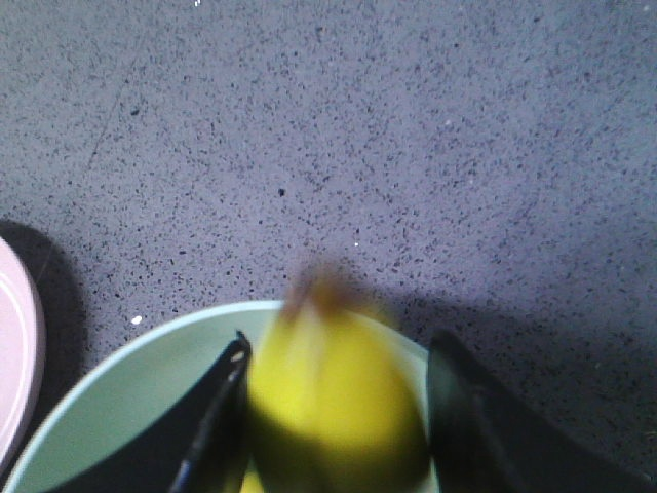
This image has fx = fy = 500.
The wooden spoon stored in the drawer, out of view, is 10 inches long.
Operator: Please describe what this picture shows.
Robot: The picture shows a blurry yellow object with a brownish tip between two dark gripper fingers, above a pale green dish on a speckled grey surface, with part of a pale pink dish at the left.
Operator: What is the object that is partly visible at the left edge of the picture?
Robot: It is part of a pale pink, round-edged dish, such as a plate or bowl.
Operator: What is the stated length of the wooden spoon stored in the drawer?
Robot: The stated length of the wooden spoon is 10 inches.
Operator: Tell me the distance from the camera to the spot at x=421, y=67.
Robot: 0.307 m from the camera.
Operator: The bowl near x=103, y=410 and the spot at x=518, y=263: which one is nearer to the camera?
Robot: The bowl near x=103, y=410, it seems.
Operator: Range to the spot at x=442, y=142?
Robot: The depth is 0.287 m.
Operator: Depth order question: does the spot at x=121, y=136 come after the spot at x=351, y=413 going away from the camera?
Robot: yes
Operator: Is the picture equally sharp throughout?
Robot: No, the speckled surface is fairly sharp, whereas the yellow object and the dark fingers close to the camera are blurred.
